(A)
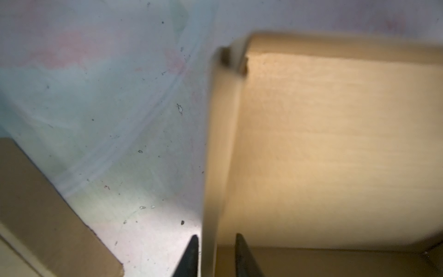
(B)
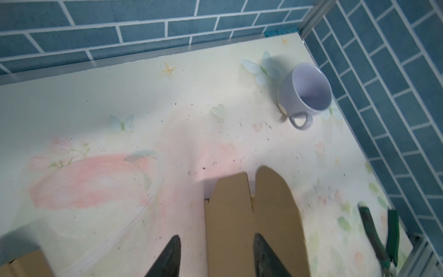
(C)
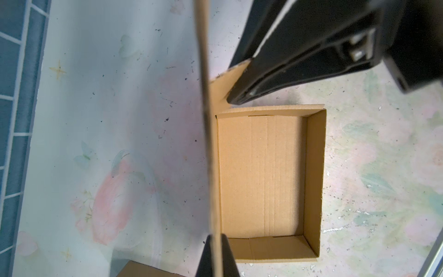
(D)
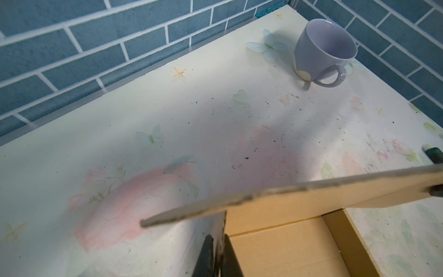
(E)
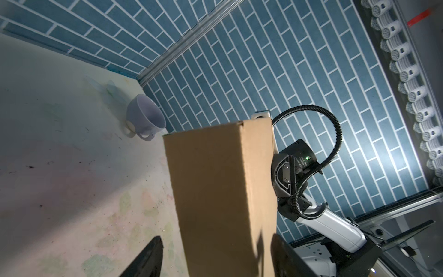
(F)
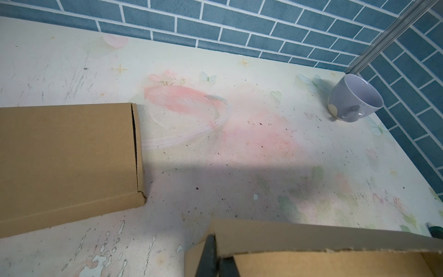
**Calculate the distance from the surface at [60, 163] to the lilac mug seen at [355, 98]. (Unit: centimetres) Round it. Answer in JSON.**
{"answer_cm": 59}

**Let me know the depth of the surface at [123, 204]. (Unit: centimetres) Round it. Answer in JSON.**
{"answer_cm": 21}

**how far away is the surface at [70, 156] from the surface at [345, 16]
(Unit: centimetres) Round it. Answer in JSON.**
{"answer_cm": 75}

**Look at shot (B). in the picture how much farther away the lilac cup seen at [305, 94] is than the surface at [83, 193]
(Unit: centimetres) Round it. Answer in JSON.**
{"answer_cm": 16}

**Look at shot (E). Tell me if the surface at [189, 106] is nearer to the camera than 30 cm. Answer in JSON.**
{"answer": false}

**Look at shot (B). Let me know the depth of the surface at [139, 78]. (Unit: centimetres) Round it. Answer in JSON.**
{"answer_cm": 32}

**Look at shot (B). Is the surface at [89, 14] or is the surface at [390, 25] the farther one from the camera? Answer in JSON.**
{"answer": "surface at [390, 25]"}

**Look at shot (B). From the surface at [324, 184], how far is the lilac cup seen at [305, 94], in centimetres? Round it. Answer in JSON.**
{"answer_cm": 23}

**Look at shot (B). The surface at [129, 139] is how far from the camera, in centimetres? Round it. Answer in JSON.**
{"answer_cm": 29}

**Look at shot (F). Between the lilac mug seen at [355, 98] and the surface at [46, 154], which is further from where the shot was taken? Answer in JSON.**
{"answer": "lilac mug seen at [355, 98]"}

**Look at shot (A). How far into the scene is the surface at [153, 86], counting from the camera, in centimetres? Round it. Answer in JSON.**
{"answer_cm": 12}

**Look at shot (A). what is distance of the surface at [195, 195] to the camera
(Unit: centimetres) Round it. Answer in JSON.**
{"answer_cm": 14}

